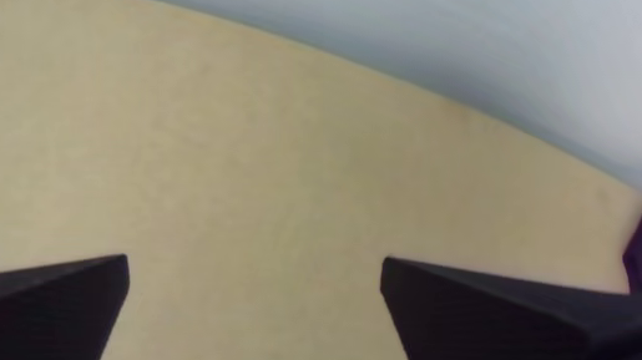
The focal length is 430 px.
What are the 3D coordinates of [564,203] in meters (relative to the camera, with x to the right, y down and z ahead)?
(0.339, 0.036, 0.527)

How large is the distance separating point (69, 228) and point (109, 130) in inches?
3.81

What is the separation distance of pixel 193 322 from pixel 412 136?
292 millimetres

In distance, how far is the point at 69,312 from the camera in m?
0.070

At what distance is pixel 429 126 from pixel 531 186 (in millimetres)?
170

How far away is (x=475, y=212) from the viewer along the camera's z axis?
465 mm

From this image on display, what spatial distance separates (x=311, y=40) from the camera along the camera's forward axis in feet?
1.549

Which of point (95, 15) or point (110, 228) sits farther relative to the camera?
point (95, 15)

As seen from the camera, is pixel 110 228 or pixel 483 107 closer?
pixel 110 228

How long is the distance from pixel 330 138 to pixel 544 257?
31.4cm

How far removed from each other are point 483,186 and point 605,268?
0.275m

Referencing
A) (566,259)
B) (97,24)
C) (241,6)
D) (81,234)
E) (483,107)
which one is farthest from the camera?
(483,107)

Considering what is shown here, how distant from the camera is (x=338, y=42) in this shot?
47.4 centimetres

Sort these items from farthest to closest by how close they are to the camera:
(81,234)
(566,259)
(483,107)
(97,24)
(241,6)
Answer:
(483,107)
(566,259)
(241,6)
(97,24)
(81,234)

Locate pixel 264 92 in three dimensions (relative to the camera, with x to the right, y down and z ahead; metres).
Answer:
(-0.054, -0.086, 0.415)

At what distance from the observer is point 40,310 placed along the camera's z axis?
6.0 centimetres

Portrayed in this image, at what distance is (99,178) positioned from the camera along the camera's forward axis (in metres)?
0.335

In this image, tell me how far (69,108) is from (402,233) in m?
0.342

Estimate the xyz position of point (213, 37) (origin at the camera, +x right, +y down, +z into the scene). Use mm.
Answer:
(-107, -146, 413)

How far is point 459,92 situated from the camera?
53.8 centimetres

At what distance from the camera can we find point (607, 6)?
1.183ft

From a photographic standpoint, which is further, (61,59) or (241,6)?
(241,6)

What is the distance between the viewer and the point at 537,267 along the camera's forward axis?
18.84 inches
